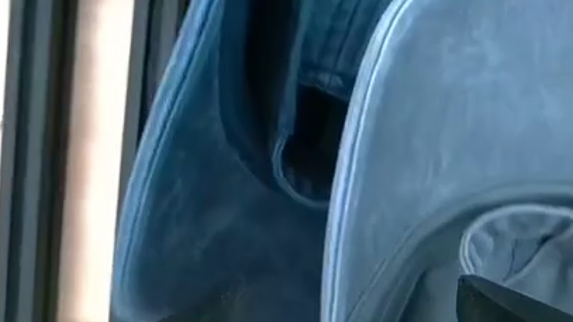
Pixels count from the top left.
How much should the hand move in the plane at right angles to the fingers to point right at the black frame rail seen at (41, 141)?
13.6 cm to the left / 1.2 cm up
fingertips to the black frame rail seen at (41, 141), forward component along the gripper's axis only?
11.8 cm
